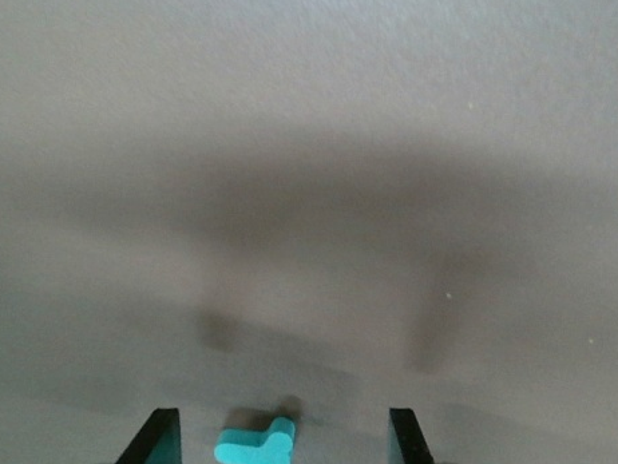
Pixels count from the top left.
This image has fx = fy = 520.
### Could you estimate how far the spot at (344, 112) is from the camera?
A. 8.9 centimeters B. 14.1 centimeters C. 5.6 centimeters
B

### Guess how far the spot at (43, 96) is from the lens.
A. 29.4 centimeters B. 14.7 centimeters C. 116.6 centimeters D. 58.5 centimeters
B

### How far is the spot at (435, 11) to the spot at (43, 96)?
A. 2.4 centimeters B. 5.1 centimeters C. 11.0 centimeters
C

### The spot at (364, 210) — depth?
A. 70.0 centimeters B. 14.9 centimeters C. 151.8 centimeters D. 32.3 centimeters
B

### How distant is the spot at (512, 244) from the spot at (488, 154)?
A. 1.7 centimeters B. 4.4 centimeters C. 7.2 centimeters D. 2.7 centimeters
D

